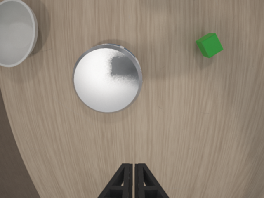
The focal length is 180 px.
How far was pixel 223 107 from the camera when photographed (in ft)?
0.824

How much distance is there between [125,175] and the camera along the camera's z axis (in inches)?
3.65

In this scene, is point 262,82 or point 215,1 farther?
point 262,82

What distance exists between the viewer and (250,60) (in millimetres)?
224

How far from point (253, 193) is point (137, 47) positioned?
450 millimetres

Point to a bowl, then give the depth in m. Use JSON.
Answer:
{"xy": [11, 33], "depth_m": 0.208}

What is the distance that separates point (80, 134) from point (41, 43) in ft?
0.496

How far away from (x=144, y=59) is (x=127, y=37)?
0.121ft

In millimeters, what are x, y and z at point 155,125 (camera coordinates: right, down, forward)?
(35, 39, 262)

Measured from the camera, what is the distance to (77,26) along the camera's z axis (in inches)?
8.37

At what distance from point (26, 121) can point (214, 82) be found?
0.306 m

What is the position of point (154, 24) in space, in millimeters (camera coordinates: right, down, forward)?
(28, -94, 212)

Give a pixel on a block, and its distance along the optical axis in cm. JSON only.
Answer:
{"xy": [209, 45], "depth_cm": 19.7}

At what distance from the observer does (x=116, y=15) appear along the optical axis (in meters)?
0.208

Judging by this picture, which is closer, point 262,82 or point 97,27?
point 97,27

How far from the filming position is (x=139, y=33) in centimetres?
21.6

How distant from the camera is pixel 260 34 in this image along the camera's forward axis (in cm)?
20.9

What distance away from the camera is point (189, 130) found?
0.265 m

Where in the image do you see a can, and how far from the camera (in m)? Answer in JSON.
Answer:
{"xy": [107, 78], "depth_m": 0.202}
